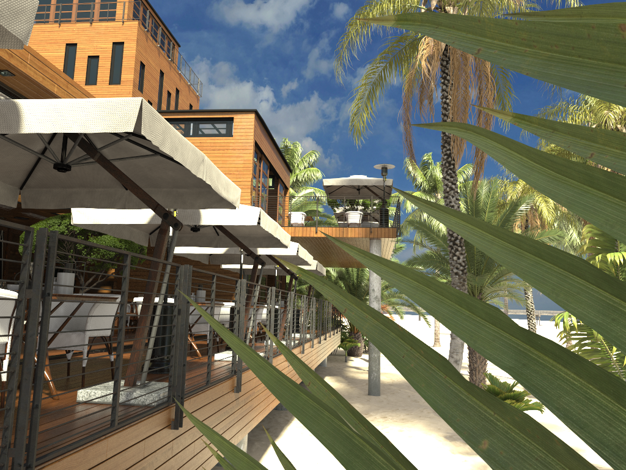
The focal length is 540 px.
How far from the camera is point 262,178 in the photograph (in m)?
19.6

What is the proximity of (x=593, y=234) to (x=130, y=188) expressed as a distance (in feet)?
18.6

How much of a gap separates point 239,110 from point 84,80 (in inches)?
551

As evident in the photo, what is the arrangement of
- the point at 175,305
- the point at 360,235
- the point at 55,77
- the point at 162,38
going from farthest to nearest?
the point at 162,38 → the point at 360,235 → the point at 55,77 → the point at 175,305

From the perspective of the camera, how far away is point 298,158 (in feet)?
142

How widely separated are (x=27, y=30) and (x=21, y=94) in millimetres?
4580

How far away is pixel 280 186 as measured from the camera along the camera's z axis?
76.6 feet

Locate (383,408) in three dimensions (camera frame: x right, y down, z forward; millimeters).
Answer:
(1859, 4835, 14269)

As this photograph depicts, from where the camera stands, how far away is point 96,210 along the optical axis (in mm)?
6660

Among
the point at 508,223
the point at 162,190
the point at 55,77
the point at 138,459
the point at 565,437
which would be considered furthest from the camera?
the point at 508,223

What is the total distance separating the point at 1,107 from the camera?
10.5ft

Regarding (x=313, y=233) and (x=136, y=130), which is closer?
(x=136, y=130)

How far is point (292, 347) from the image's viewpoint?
9763mm

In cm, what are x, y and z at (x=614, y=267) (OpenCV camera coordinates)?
(364, 51, 655)

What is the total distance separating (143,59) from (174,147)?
2734 centimetres

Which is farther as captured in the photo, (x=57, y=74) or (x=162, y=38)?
(x=162, y=38)

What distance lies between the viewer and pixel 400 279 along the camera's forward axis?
0.22 metres

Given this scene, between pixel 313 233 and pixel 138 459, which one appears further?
pixel 313 233

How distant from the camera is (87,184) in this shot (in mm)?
5564

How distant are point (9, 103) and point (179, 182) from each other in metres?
2.26

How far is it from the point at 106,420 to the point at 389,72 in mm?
14586

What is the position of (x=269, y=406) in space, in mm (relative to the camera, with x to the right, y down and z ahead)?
(-593, 2492, 7455)

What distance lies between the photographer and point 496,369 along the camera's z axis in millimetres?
27218
